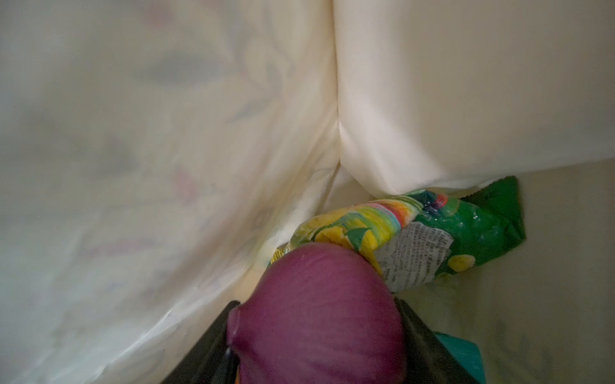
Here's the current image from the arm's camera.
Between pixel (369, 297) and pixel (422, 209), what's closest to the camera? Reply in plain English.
The nearer one is pixel (369, 297).
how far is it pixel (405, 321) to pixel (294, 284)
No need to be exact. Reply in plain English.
~0.05 m
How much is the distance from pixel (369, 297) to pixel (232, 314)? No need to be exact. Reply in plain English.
Just about 0.05 m.
